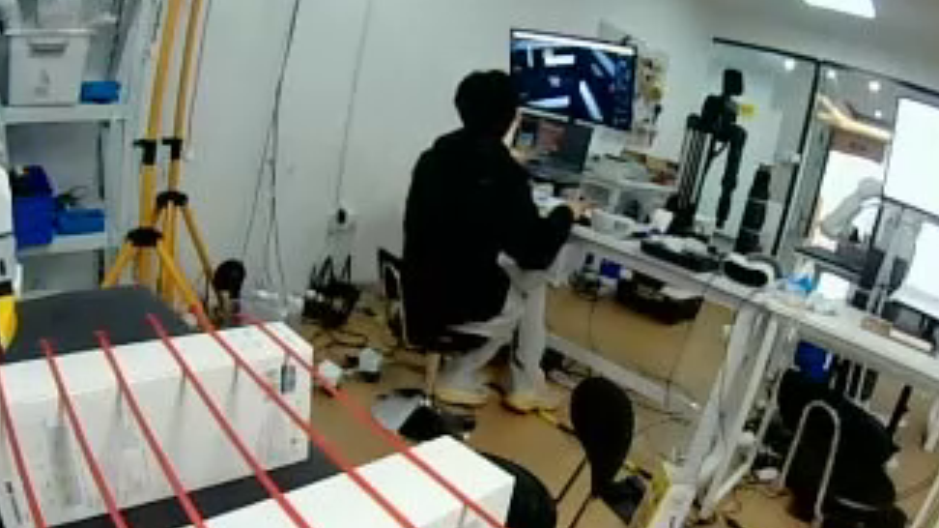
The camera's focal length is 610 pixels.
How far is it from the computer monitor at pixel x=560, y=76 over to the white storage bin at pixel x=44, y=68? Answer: Best guess: 1964 millimeters.
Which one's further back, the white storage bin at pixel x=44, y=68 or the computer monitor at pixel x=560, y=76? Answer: The computer monitor is farther.
